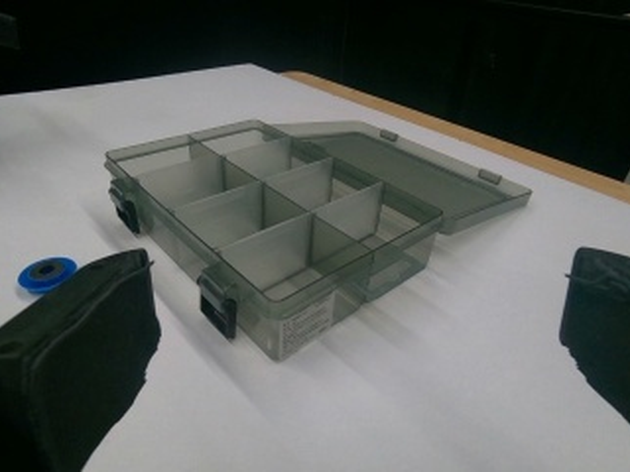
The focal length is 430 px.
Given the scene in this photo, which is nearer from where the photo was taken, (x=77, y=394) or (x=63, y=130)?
(x=77, y=394)

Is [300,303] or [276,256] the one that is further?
[276,256]

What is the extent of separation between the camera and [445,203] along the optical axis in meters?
0.342

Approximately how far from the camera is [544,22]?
0.998 metres

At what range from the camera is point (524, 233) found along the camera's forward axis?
1.062 feet

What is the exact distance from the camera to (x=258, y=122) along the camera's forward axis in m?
0.369

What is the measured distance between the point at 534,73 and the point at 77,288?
5.540 feet

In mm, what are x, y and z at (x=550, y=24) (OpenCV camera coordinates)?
(555, -500, 995)

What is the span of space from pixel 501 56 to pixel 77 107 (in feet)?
4.525

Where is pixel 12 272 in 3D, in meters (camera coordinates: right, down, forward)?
(-0.178, 0.022, 0.253)

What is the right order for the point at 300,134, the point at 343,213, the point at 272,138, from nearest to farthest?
the point at 343,213 → the point at 272,138 → the point at 300,134

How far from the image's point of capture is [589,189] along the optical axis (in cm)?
39.2

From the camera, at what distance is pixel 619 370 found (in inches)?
2.80

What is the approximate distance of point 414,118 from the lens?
1.885 feet

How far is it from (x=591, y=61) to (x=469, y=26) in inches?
17.54

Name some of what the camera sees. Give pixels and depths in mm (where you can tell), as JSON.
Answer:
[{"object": "small blue ring", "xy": [46, 272]}, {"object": "smoky grey plastic compartment box", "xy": [278, 227], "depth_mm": 233}]

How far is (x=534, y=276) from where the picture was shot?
280 mm

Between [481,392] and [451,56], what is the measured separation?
1460 mm
